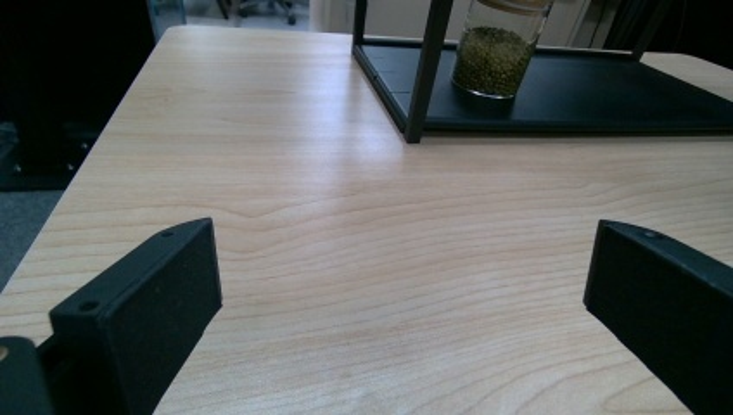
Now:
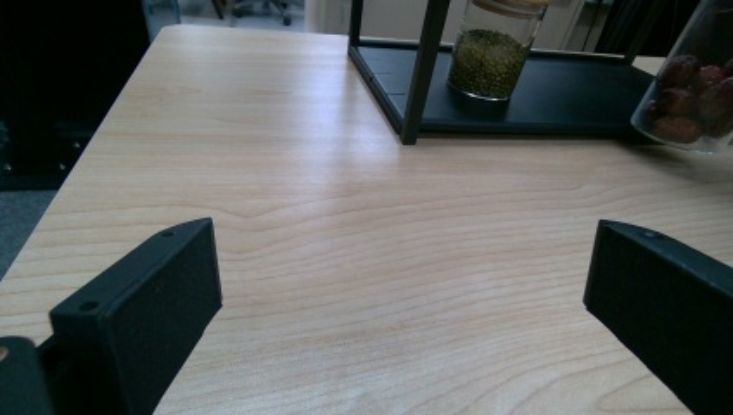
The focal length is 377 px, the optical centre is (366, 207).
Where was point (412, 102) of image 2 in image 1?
[416, 101]
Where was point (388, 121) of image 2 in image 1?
[391, 120]
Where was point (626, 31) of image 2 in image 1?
[634, 27]
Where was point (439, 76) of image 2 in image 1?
[444, 75]
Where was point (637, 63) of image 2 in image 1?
[645, 59]
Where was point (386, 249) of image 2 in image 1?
[390, 249]
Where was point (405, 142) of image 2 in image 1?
[409, 141]
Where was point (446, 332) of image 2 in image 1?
[450, 332]
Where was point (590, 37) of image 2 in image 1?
[597, 33]
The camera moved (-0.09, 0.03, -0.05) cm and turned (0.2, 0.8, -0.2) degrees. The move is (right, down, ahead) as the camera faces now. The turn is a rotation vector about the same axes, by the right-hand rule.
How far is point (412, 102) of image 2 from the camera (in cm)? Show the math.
In image 1: (416, 101)
Lens distortion: small
With the camera's turn undone = (416, 101) rotated by (-0.2, -0.8, 0.2) degrees = (411, 103)
Parallax in x = 411 - 412 = -1 px, too small to triangulate
Depth ≈ 25.2 cm
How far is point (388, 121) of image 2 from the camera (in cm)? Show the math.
In image 1: (391, 120)
Lens distortion: small
With the camera's turn undone = (391, 120) rotated by (-0.2, -0.8, 0.2) degrees = (386, 122)
Parallax in x = 386 - 388 = -2 px, too small to triangulate
Depth ≈ 29.8 cm
